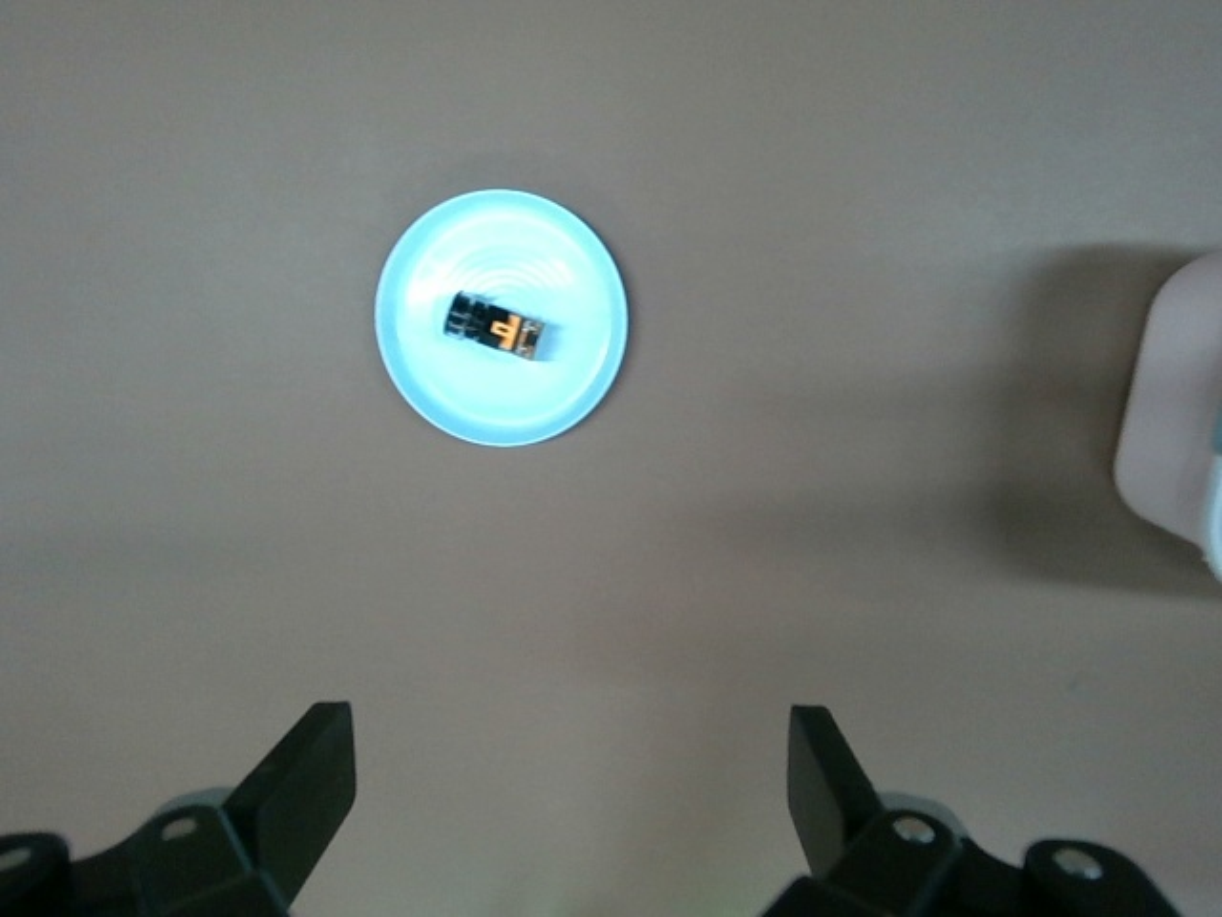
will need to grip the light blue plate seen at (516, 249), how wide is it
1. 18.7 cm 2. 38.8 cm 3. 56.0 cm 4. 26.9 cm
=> 1
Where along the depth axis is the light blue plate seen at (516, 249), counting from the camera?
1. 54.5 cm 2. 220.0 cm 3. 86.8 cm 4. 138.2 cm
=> 1
